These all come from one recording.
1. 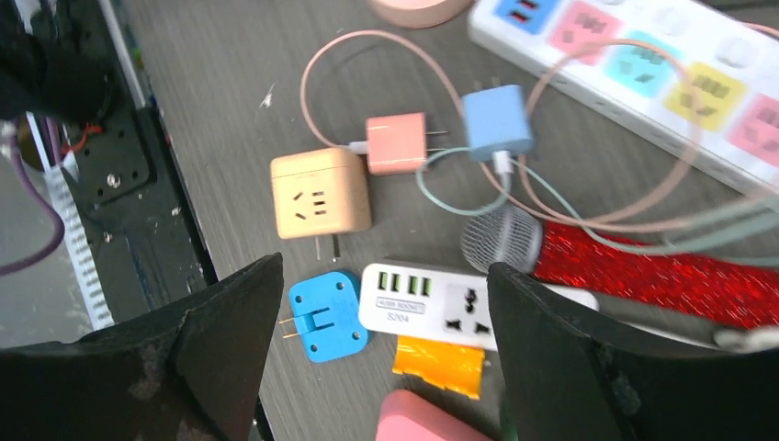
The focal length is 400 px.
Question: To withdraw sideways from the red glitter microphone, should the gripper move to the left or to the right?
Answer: Left

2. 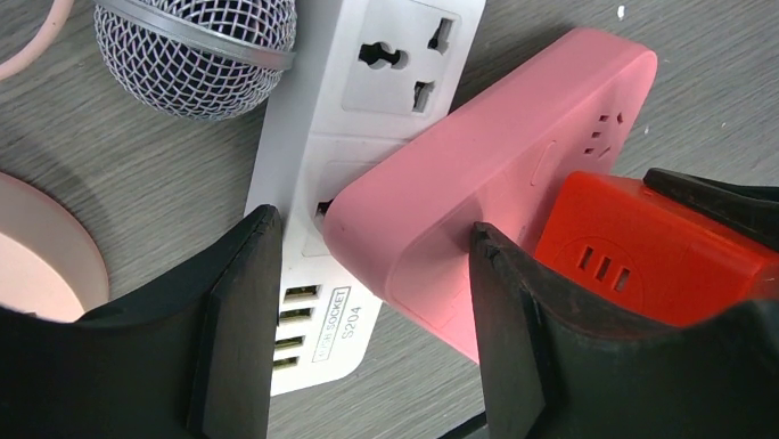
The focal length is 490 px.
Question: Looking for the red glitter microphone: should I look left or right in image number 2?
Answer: Left

